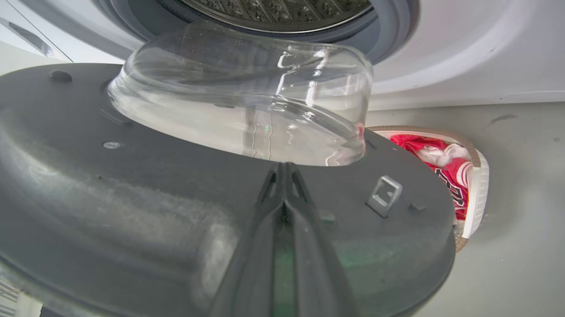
What's the z-distance of the point at (161, 22) from the camera (inches)?
=> 12 inches
In three-dimensional space, how far apart are the point at (431, 10) and the point at (83, 56) (inches)?
=> 19 inches
If I'm looking through this camera, how far away is the point at (83, 56) (inches)?
=> 14 inches
Distance of the point at (431, 10) from the lens (inches)?
=> 7 inches
